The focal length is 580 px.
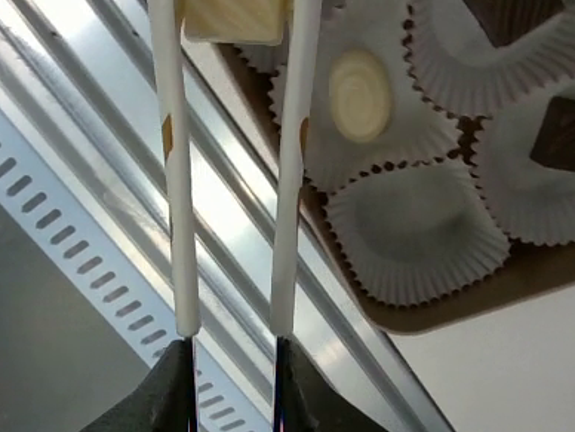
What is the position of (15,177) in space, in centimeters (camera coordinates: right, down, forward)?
(-13.9, -2.0, 28.9)

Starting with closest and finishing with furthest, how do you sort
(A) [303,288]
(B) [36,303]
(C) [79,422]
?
(A) [303,288] < (B) [36,303] < (C) [79,422]

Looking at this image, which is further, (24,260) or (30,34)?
(24,260)

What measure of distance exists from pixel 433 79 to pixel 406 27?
0.079ft

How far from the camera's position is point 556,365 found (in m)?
0.306

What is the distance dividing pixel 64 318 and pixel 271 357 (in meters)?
0.123

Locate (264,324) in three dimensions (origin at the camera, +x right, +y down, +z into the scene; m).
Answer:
(-0.013, 0.059, 0.314)

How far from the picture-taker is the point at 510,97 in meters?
0.223

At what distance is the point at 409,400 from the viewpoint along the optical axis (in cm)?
32.7

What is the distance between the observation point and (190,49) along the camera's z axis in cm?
25.6

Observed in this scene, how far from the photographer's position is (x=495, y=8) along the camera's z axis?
0.225 meters

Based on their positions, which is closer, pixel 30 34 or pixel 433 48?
pixel 433 48

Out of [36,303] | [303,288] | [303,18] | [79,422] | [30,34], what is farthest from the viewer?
[79,422]

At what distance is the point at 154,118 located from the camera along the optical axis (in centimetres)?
27.1

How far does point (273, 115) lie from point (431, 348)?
0.156 m

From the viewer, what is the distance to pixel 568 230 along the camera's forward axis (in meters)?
0.244

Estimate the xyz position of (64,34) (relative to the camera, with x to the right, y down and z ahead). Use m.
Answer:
(-0.099, -0.080, 0.258)

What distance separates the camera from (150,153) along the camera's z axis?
278 mm

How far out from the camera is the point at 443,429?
33.4cm

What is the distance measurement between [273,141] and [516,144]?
103 millimetres

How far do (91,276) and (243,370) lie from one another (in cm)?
10.1

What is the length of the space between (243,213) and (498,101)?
12.4cm
